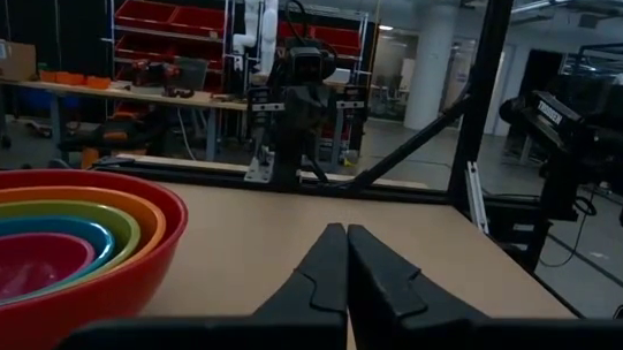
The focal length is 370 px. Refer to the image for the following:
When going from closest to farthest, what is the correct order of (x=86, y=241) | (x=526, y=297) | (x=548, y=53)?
(x=86, y=241), (x=526, y=297), (x=548, y=53)

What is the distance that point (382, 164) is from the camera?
0.774 metres

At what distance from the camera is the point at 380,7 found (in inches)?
203.39

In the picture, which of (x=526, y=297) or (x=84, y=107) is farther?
(x=84, y=107)

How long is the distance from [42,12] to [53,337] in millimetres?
4484

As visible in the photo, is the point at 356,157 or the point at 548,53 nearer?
the point at 356,157

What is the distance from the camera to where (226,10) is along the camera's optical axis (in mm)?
3988

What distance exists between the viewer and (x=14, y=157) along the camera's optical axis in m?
3.206

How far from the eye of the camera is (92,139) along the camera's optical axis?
8.545ft

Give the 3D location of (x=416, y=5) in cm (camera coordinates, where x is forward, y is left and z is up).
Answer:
(517.2, -146.4, 237.1)

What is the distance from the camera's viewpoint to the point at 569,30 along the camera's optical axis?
5.020 m

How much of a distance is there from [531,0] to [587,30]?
0.897 metres

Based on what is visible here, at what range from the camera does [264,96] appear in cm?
56.2

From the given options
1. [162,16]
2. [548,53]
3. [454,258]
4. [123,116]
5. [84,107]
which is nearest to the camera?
[454,258]

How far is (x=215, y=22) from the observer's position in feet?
13.141

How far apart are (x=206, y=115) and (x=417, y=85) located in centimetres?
321.6

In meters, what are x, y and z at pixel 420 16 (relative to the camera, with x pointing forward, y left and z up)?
(5.200, -1.537, 2.222)

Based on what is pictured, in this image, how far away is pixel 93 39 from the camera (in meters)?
3.754

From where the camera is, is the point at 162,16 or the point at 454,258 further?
the point at 162,16

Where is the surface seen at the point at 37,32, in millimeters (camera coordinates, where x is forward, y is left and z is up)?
(3629, 2635, 1367)

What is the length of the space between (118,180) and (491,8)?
0.694m

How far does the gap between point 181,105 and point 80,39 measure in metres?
1.886

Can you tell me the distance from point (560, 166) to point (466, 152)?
0.721 ft
